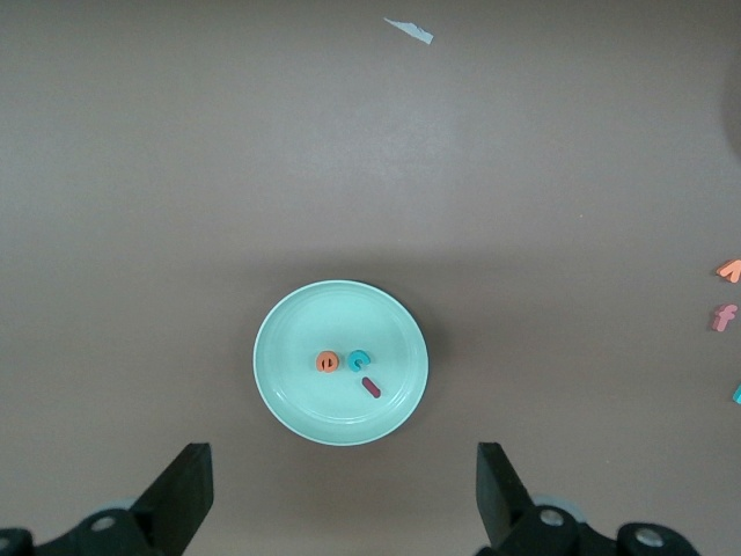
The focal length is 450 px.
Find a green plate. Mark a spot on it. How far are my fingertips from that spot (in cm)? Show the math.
Where the fingertips would meet: at (345, 452), depth ≈ 16.4 cm
Green plate: at (340, 317), depth ≈ 51.4 cm
Ahead = object depth - fingertip depth = 51.4 - 16.4 = 35.0 cm
Right of the fingertips ≈ -2.7 cm
Down from the fingertips ≈ -2.2 cm
Straight-line distance = √(ahead² + right² + down²) = √(35.0² + (-2.7)² + (-2.2)²) = 35.2 cm
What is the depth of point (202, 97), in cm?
47.8
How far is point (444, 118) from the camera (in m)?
0.476
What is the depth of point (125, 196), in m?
0.499
